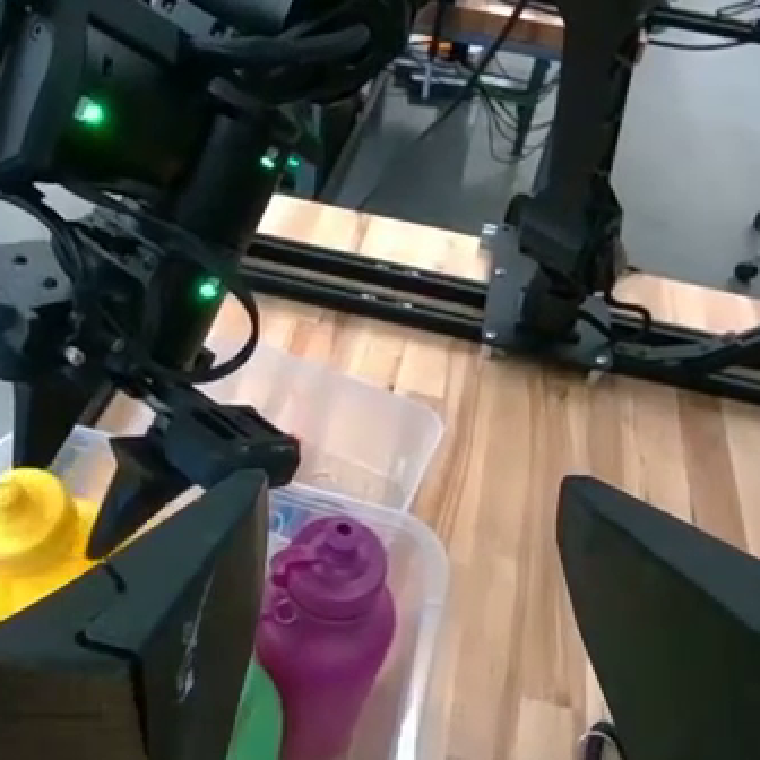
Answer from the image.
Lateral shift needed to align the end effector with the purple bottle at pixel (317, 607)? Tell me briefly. Approximately 25 millimetres left.
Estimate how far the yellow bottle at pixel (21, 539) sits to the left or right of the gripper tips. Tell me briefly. My estimate is 154 millimetres left.
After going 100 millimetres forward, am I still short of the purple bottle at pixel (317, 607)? Yes.
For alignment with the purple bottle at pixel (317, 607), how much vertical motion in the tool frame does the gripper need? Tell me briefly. 147 millimetres down relative to the gripper axis.
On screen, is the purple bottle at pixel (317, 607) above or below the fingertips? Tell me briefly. The purple bottle at pixel (317, 607) appears below the fingertips in the image.
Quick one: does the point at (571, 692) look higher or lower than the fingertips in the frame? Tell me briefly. The point at (571, 692) is lower in the frame.
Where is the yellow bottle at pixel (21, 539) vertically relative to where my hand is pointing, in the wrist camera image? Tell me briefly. Just 114 millimetres down.
